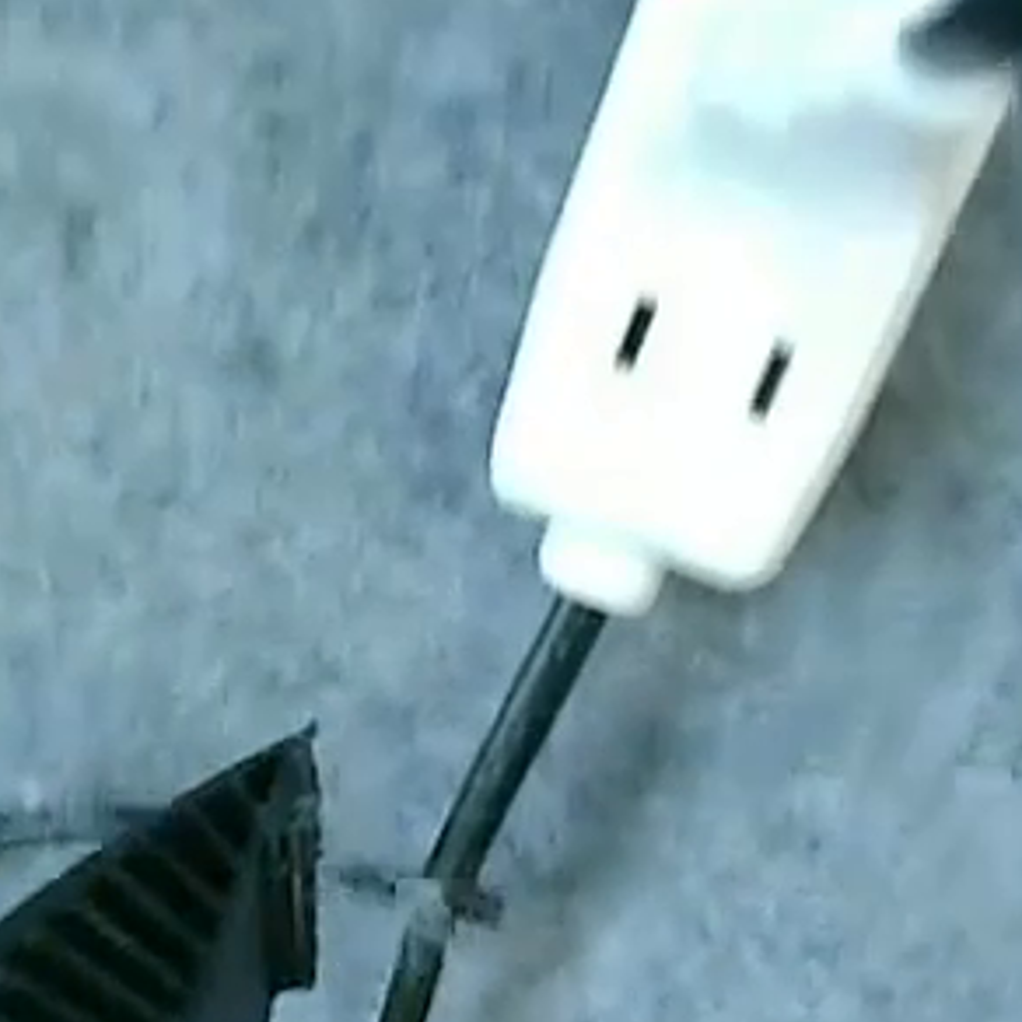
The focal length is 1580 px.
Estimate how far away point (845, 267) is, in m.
0.123
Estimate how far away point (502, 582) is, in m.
0.165
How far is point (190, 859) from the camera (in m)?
0.119
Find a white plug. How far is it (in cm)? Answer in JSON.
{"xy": [771, 176], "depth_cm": 12.1}
